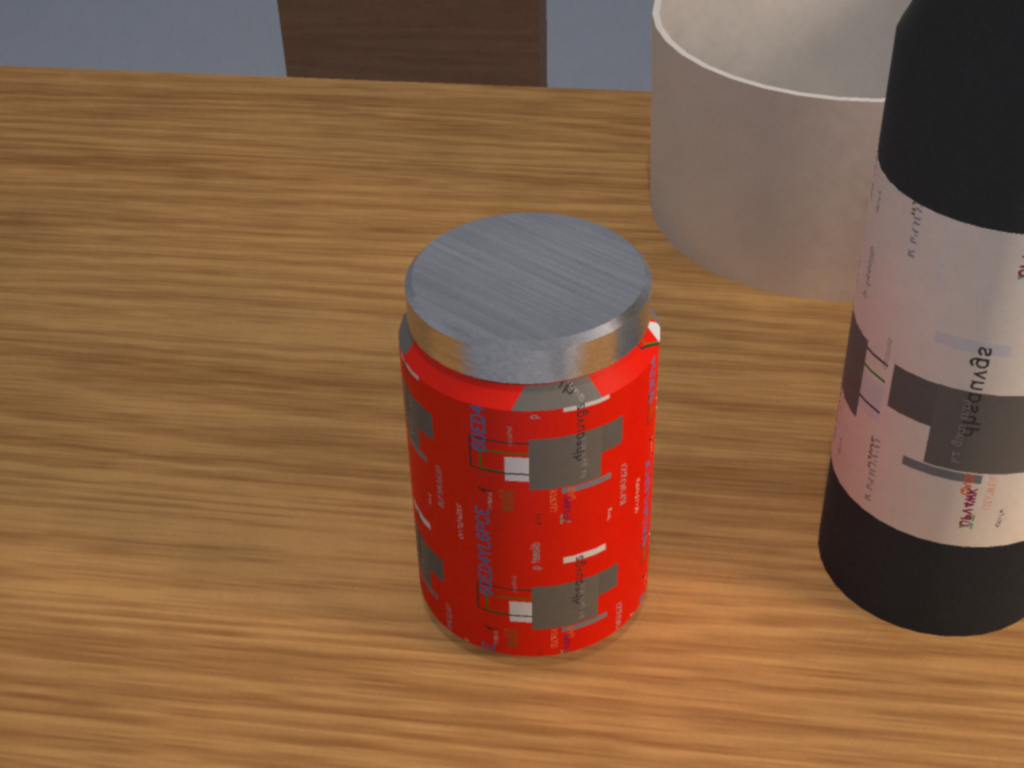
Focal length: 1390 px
<question>Please report the distance between the lens and the jar at column 531, row 429.</question>
<answer>around 15.0 inches</answer>
<question>nearer the camera? the surface at column 654, row 491 or the surface at column 581, row 114</question>
<answer>the surface at column 654, row 491</answer>
<question>In this picture, how far from the camera is the surface at column 805, row 296?</question>
<answer>around 23.7 inches</answer>
<question>Tell me the distance from the viewpoint to the surface at column 689, row 15.</question>
<answer>around 26.0 inches</answer>
<question>Which of the surface at column 539, row 411 or the surface at column 652, row 147 is the shorter distance from the camera?</question>
<answer>the surface at column 539, row 411</answer>
<question>From where this photo was taken, how far away is the surface at column 886, row 307?</question>
<answer>around 15.6 inches</answer>
